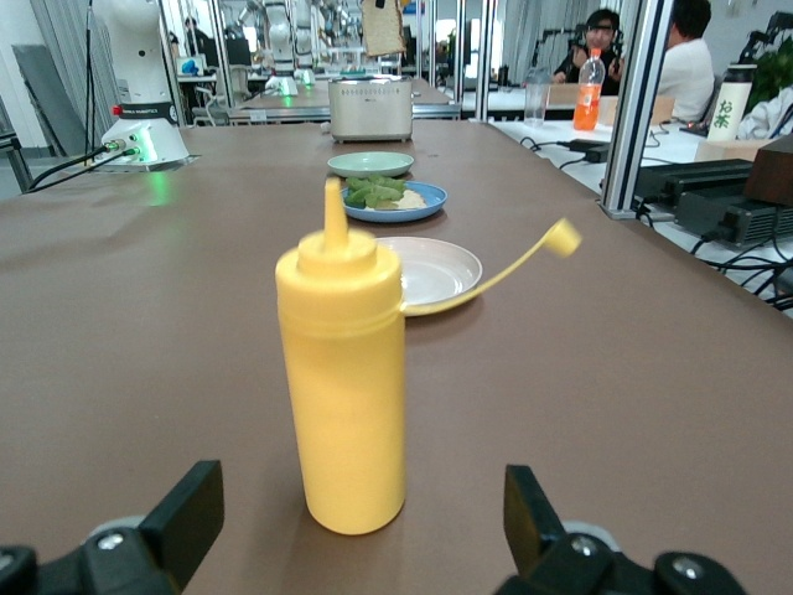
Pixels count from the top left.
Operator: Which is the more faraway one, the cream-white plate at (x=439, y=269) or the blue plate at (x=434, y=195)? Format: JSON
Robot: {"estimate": "blue plate"}
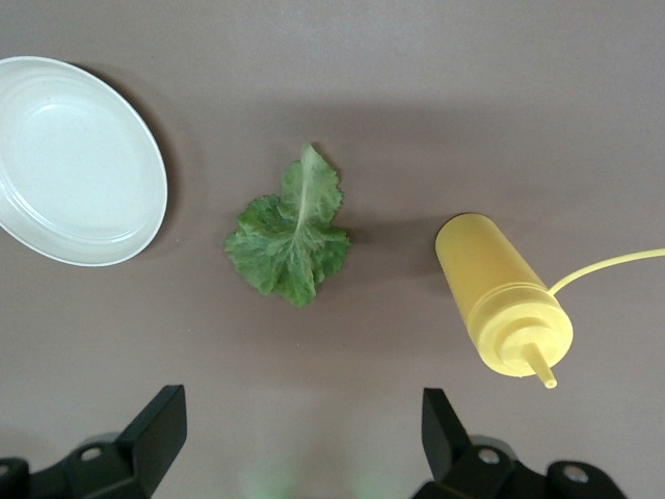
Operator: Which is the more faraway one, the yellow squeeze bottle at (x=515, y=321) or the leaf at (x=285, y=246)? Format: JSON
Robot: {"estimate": "leaf"}
